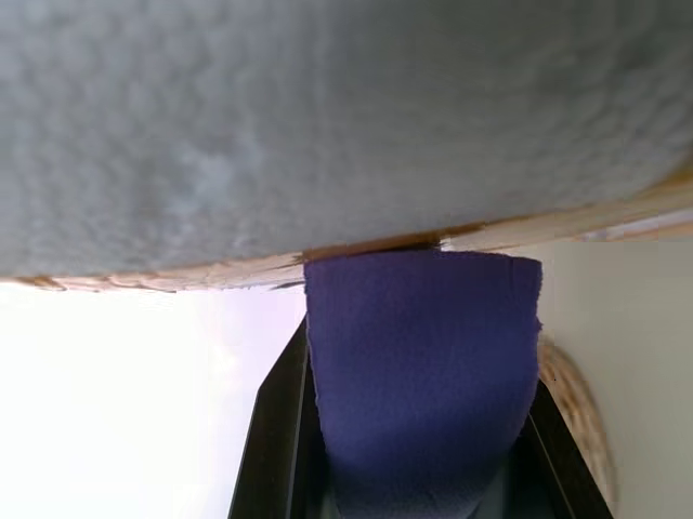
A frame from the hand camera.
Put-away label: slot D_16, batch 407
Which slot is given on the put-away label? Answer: D_16
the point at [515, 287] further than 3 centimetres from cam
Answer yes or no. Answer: Yes
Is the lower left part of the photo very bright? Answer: Yes, that area is almost pure white.
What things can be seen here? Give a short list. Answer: Purple pad, dark gripper parts, grey textured surface, mottled brown object
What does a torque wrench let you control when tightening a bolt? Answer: The tightening torque
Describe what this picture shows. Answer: A close-up shows a purple pad between dark gripper parts, right up against a grey textured surface with a brownish edge.
